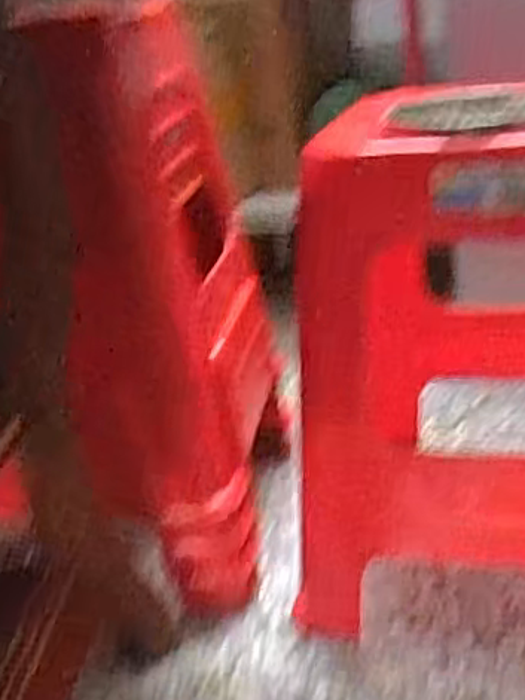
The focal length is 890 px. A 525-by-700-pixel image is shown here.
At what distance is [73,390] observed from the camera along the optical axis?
839 mm

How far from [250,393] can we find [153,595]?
0.217m

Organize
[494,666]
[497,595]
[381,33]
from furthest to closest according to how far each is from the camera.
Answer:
1. [381,33]
2. [497,595]
3. [494,666]

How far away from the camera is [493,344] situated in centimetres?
100.3

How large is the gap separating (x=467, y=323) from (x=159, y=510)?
0.397 m

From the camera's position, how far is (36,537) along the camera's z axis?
0.783 meters

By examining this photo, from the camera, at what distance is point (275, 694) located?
75.2cm

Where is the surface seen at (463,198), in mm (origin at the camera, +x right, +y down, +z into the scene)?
(148, -111, 649)

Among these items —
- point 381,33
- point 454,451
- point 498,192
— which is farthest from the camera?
point 381,33

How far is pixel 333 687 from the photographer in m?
0.748

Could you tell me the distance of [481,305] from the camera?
94.6 cm

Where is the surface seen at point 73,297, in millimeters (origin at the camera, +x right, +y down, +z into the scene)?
(-172, -47, 830)

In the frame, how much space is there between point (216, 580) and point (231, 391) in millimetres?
190

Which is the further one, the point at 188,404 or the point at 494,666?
the point at 188,404

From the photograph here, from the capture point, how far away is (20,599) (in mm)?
752

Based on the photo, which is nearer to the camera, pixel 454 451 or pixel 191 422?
pixel 191 422

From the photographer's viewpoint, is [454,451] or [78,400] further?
[454,451]

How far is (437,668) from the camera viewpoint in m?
0.744

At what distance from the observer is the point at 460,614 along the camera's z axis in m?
0.812

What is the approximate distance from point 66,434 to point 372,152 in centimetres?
38.1

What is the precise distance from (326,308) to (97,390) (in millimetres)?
252

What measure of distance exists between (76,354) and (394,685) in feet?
1.349

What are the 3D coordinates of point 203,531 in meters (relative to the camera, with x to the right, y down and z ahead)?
(-0.055, 0.169, 0.827)
